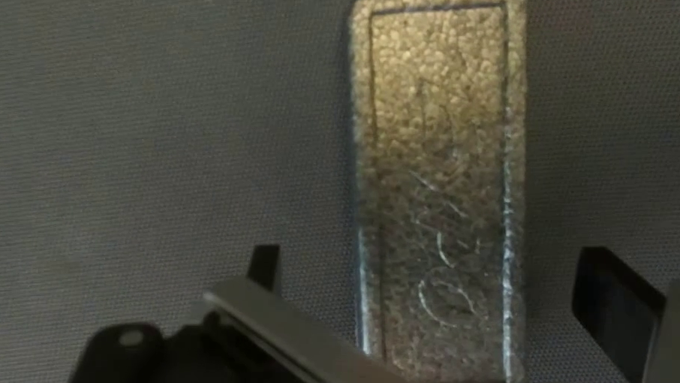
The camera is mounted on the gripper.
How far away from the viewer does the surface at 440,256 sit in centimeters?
The camera is 16.8 centimeters from the surface at 440,256.
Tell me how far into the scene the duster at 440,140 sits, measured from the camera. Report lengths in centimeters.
Depth: 16.2 centimeters.
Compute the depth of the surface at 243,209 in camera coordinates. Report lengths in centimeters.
It's roughly 18.3 centimeters from the lens.
